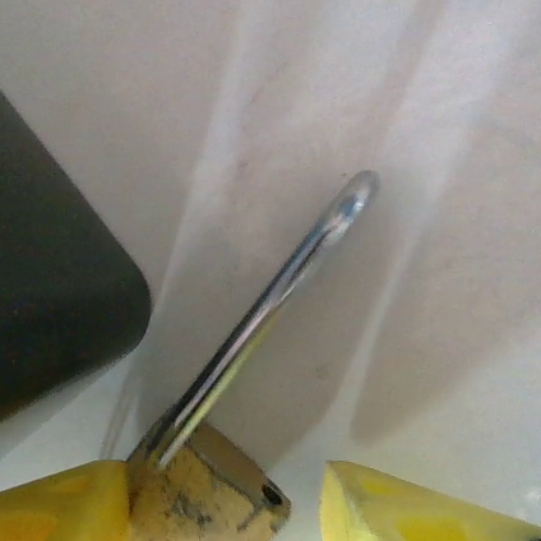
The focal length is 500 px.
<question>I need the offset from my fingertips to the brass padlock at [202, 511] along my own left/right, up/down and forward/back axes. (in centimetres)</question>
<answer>0.4 cm to the left, 0.1 cm down and 0.5 cm back</answer>
